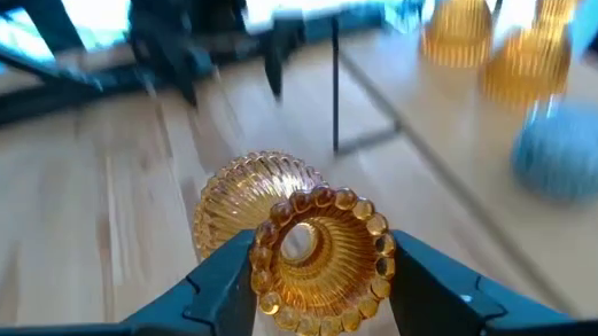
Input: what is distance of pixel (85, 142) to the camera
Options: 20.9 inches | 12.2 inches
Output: 20.9 inches
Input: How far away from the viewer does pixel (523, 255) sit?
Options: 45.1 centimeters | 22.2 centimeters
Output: 22.2 centimeters
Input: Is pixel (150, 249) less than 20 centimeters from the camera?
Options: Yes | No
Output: No
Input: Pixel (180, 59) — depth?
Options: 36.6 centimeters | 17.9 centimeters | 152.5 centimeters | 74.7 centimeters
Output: 36.6 centimeters
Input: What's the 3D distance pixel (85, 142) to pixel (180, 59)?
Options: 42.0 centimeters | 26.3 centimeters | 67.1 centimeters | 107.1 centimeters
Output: 26.3 centimeters
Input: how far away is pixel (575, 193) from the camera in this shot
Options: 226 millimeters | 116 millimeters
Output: 226 millimeters
